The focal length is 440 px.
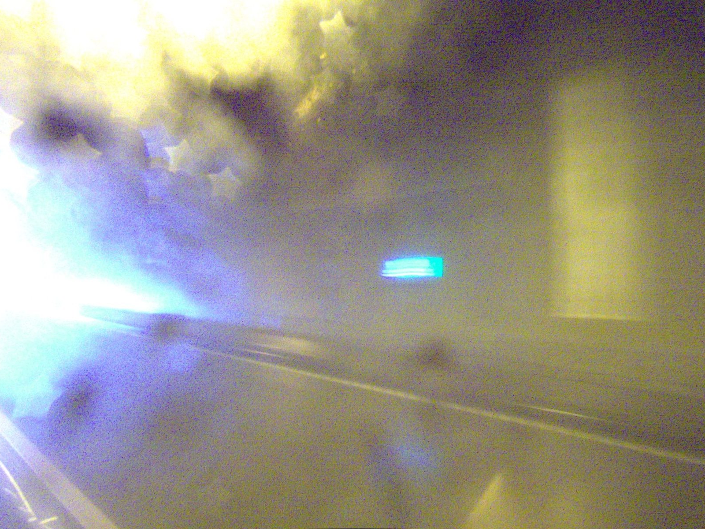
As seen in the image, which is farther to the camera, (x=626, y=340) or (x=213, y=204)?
(x=213, y=204)

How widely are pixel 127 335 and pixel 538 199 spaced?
9.48 metres

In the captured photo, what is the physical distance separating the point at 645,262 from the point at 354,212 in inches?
182

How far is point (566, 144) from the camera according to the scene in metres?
5.57

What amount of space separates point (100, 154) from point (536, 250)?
12.8 m

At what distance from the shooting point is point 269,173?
9.61 metres

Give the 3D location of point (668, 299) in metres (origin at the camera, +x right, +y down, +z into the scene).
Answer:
(3.55, 0.39, 4.88)

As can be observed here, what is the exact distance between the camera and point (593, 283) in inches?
213

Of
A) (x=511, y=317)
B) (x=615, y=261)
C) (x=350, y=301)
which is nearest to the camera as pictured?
(x=615, y=261)

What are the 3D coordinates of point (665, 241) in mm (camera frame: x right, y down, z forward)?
(3567, -250, 4943)

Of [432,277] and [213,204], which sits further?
[213,204]

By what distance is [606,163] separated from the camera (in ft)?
17.3

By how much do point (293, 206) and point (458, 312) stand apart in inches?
169

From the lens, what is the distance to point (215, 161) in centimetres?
1084

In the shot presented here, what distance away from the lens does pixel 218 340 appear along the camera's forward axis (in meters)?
11.3

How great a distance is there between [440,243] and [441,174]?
1033 mm

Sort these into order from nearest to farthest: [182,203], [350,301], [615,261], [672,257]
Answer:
[672,257]
[615,261]
[350,301]
[182,203]

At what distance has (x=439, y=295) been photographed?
6.84m

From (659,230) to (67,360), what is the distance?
909cm

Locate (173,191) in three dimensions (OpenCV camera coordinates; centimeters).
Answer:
(-511, -204, 1266)

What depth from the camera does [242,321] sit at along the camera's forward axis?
10276mm

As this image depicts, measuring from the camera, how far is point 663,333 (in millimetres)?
4875

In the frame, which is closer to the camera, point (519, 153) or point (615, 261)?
point (615, 261)
